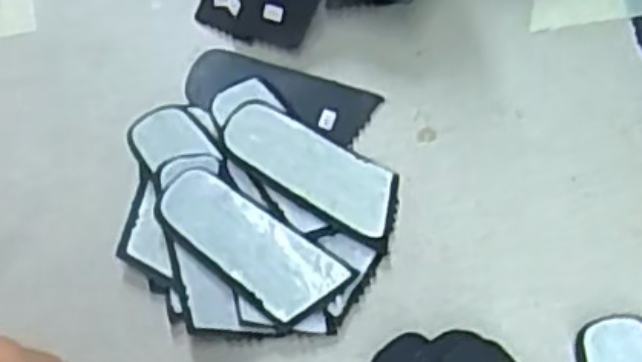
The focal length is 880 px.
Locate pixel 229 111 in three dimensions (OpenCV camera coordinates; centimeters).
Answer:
(-3.5, -2.7, 33.6)

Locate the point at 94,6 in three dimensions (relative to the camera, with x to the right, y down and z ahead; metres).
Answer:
(-0.096, -0.073, 0.369)

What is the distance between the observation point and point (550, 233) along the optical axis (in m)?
0.33

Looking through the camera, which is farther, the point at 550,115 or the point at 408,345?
the point at 550,115

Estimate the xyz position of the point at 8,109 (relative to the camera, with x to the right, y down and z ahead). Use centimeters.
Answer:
(-12.4, -2.8, 34.8)

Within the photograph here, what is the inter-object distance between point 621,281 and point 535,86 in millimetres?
85

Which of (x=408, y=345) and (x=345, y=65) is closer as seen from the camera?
(x=408, y=345)

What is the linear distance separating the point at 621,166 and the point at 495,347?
9.1cm

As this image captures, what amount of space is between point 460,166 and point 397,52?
0.06 metres

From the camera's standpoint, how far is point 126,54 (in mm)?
361

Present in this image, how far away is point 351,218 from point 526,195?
0.07 meters

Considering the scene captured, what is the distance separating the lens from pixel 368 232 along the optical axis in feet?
1.05

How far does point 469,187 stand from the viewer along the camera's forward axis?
0.34 metres

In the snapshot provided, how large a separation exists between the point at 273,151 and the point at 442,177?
2.59 inches

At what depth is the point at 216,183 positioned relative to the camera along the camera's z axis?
1.060 feet

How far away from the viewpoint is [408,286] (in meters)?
0.32

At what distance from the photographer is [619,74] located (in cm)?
35.6

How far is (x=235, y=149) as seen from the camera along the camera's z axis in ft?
1.07

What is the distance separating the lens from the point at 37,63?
1.178 feet

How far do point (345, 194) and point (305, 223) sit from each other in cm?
1.9
